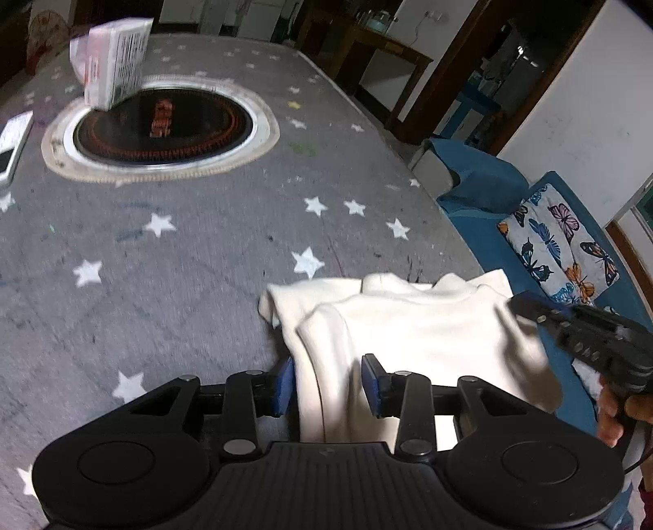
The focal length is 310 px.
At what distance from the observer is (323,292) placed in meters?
0.19

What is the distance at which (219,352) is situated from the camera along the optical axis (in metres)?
0.17

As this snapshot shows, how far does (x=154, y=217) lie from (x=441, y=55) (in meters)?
2.45

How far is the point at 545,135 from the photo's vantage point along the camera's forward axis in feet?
4.06

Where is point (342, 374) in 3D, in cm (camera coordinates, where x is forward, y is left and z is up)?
(15.3, -0.7, -4.5)

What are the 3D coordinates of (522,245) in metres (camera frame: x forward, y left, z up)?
(1.117, -0.839, 0.181)

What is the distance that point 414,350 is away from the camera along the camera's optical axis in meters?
0.19

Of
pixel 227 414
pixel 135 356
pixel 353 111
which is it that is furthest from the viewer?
pixel 353 111

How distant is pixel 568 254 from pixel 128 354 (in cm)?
152.9

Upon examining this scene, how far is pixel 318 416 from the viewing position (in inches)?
5.61

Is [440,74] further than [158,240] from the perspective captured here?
Yes

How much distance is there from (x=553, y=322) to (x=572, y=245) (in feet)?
4.32

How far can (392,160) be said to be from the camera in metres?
0.41

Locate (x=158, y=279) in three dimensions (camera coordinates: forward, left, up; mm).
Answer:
(179, 113, 5)

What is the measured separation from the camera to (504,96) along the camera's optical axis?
8.646 ft

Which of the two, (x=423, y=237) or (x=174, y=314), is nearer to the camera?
(x=174, y=314)

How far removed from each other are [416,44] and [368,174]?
2.45 meters

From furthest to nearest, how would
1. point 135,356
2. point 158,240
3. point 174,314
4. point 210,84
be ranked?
point 210,84, point 158,240, point 174,314, point 135,356

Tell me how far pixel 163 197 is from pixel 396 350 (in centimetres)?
21.7

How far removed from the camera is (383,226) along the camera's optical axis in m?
0.30

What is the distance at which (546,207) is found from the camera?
3.773ft

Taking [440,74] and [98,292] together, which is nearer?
[98,292]

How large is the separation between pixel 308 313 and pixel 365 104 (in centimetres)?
293.1
